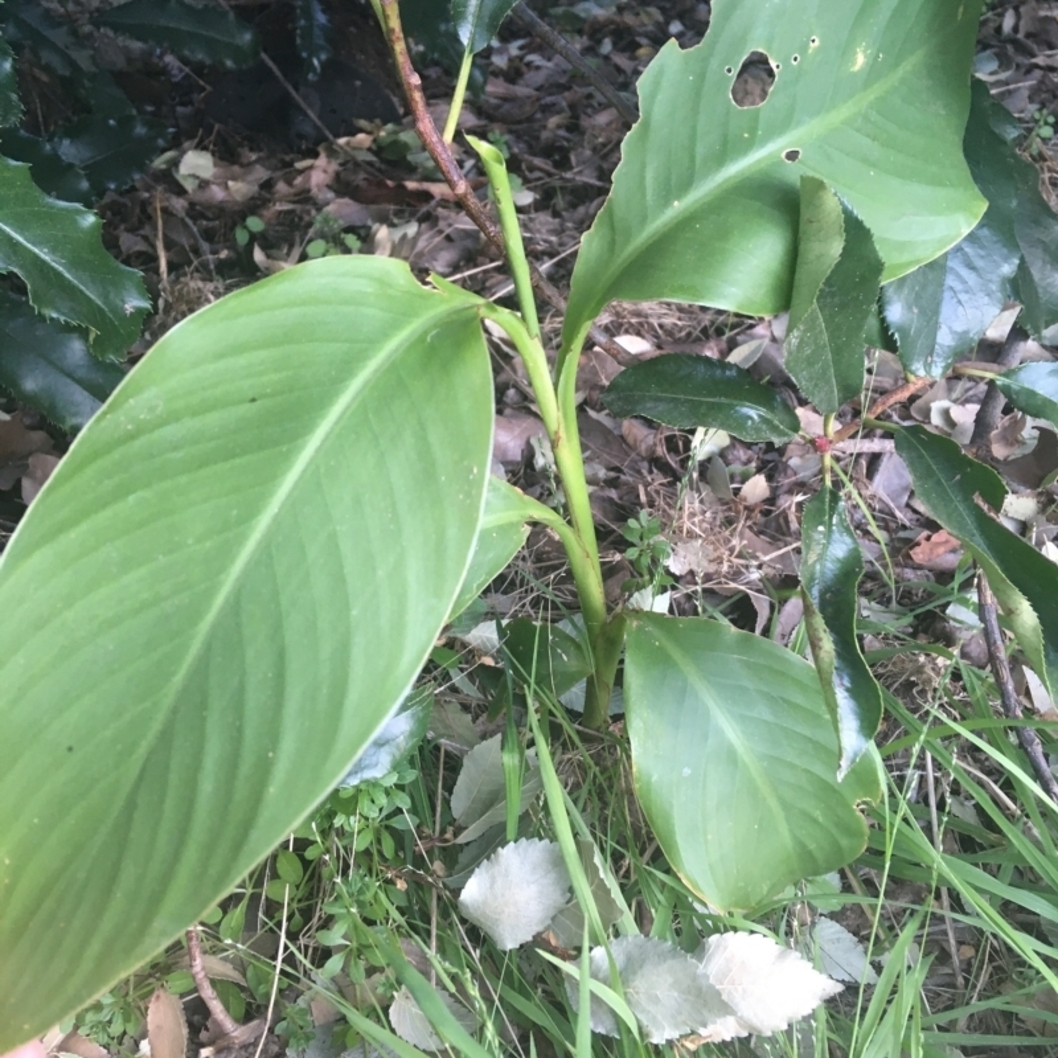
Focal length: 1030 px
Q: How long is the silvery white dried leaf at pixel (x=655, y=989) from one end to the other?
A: 8 centimeters
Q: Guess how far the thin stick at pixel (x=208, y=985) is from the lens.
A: 57 centimeters
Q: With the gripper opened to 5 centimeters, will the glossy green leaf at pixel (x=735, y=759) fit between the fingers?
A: No
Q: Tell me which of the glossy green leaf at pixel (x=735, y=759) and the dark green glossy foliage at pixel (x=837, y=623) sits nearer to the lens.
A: The dark green glossy foliage
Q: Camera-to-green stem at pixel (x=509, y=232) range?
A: 48 centimeters
